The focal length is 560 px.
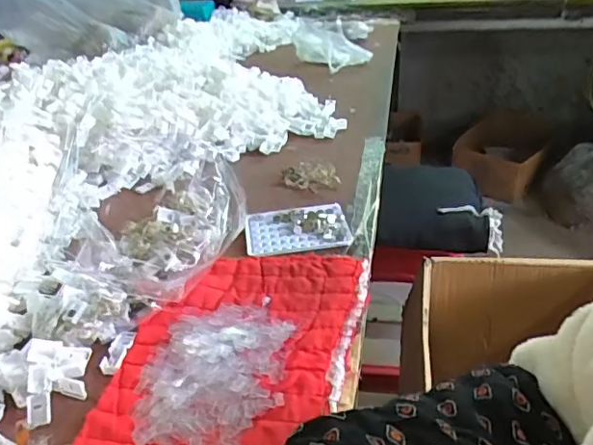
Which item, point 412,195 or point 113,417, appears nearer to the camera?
point 113,417

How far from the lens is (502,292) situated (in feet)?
3.41

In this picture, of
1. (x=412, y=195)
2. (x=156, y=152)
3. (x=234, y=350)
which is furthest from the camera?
(x=412, y=195)

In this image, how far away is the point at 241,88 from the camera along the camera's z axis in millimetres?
1070

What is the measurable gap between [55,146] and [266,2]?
1.23 meters

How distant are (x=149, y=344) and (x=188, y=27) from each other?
3.723 ft

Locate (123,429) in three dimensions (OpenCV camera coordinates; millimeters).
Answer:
(-146, 175, 470)

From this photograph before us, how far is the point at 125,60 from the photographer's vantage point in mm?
1111

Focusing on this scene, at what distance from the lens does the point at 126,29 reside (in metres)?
1.37

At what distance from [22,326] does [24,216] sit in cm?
17.9

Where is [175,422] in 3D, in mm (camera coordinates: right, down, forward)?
(-102, 169, 470)

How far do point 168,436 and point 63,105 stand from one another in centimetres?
67.8

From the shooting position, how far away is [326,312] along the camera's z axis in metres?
0.57

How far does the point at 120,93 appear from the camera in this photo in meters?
0.98

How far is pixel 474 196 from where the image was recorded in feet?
3.82

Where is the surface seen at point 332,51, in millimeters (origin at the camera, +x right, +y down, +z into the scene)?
(88, -417, 1359)

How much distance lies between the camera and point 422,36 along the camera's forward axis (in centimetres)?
208.8

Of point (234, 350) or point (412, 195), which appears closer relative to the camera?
point (234, 350)

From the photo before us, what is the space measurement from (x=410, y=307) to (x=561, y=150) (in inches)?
58.24

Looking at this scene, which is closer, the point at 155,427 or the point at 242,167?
the point at 155,427

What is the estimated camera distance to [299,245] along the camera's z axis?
689 millimetres

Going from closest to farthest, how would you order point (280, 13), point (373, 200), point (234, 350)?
point (234, 350)
point (373, 200)
point (280, 13)

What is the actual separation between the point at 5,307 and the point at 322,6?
1.80m
